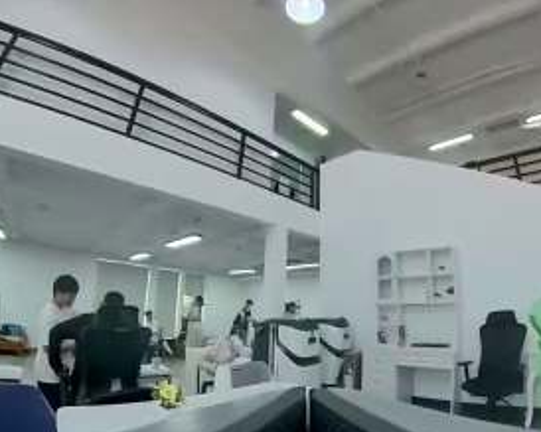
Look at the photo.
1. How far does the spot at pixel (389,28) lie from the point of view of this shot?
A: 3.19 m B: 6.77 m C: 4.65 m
C
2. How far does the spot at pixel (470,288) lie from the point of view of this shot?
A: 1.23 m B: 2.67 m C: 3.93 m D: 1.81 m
B
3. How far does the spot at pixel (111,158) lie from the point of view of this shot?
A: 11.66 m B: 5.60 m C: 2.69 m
C
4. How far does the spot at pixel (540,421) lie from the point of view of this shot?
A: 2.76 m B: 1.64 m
B
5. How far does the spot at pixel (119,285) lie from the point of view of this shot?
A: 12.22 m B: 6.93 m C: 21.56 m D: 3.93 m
B
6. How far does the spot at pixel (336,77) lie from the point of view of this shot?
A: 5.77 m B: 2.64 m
A
